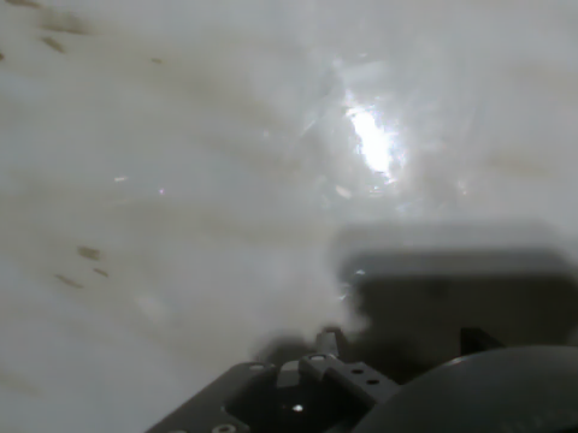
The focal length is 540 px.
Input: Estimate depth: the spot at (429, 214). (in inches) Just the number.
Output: 9.3
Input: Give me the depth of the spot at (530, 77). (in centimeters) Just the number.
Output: 22.9
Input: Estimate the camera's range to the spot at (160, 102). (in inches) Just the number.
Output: 10.0
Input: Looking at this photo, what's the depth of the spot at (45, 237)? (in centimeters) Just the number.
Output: 26.1
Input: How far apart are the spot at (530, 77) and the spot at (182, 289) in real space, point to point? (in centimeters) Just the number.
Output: 17.9
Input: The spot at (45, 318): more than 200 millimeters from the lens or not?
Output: Yes.
